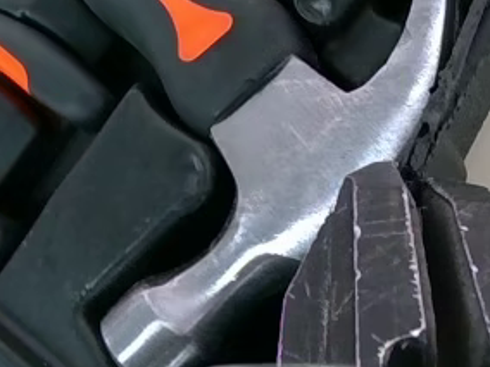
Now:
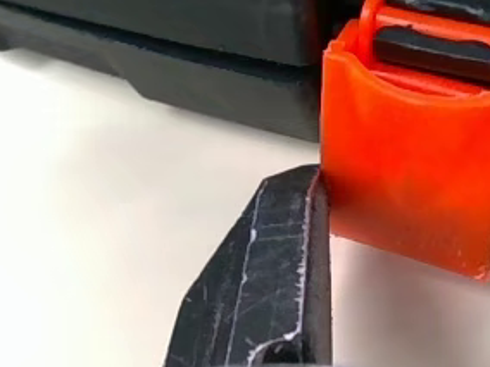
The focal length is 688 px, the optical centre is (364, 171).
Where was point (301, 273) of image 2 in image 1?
on the gripper
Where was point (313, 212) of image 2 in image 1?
on the gripper
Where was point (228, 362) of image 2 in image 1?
on the gripper
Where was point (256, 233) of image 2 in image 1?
on the gripper
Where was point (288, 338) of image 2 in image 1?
on the gripper
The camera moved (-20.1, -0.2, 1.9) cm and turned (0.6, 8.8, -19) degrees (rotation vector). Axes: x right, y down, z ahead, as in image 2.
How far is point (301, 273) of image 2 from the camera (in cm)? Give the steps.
In image 1: it moves with the camera, so can't triangulate
Estimated depth ≈ 7.1 cm
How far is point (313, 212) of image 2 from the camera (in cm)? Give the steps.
In image 1: it moves with the camera, so can't triangulate
Estimated depth ≈ 8.5 cm
